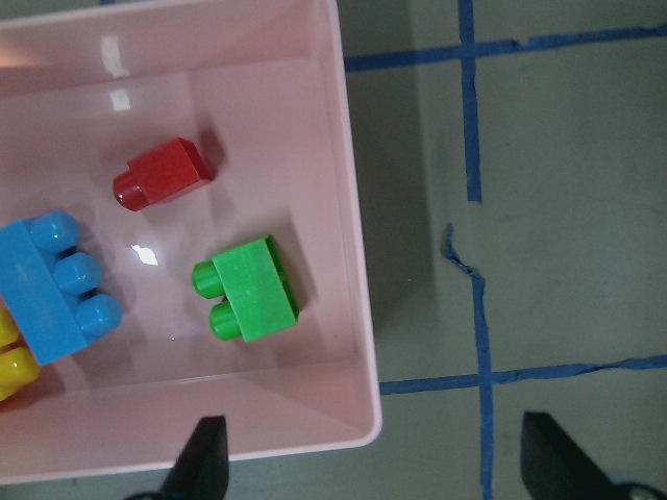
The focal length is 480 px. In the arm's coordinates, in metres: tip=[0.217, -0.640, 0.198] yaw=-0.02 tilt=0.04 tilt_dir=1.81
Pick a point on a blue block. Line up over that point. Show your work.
Blue block: pixel (47, 281)
Going straight down, the gripper lands at: (360, 345)
Error right in the image ≈ -0.206 m
Error up in the image ≈ 0.029 m
Image right, in the arm's axes = (cos(yaw), sin(yaw)) = (cos(-0.02), sin(-0.02)) = (1.000, -0.020)
Image up, in the arm's axes = (-sin(yaw), cos(yaw)) = (0.020, 1.000)
Move = error right × image right + error up × image up = -0.206 × (1.000, -0.020) + 0.029 × (0.020, 1.000) = (-0.205, 0.033) m
Target = tip + move = (0.217, -0.640) + (-0.205, 0.033) = (0.012, -0.607) m
Distance to move = √((-0.205)² + 0.033²) = 0.208 m
Lined up already (within 0.02 m)? 0.208 ≥ 0.02, so no
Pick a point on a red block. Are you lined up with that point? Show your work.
Red block: pixel (168, 171)
Going straight down, the gripper lands at: (360, 345)
Error right in the image ≈ -0.119 m
Error up in the image ≈ 0.099 m
Image right, in the arm's axes = (cos(yaw), sin(yaw)) = (cos(-0.02), sin(-0.02)) = (1.000, -0.020)
Image up, in the arm's axes = (-sin(yaw), cos(yaw)) = (0.020, 1.000)
Move = error right × image right + error up × image up = -0.119 × (1.000, -0.020) + 0.099 × (0.020, 1.000) = (-0.117, 0.101) m
Target = tip + move = (0.217, -0.640) + (-0.117, 0.101) = (0.100, -0.539) m
Distance to move = √((-0.117)² + 0.101²) = 0.155 m
Lined up (within 0.02 m)? 0.155 ≥ 0.02, so no
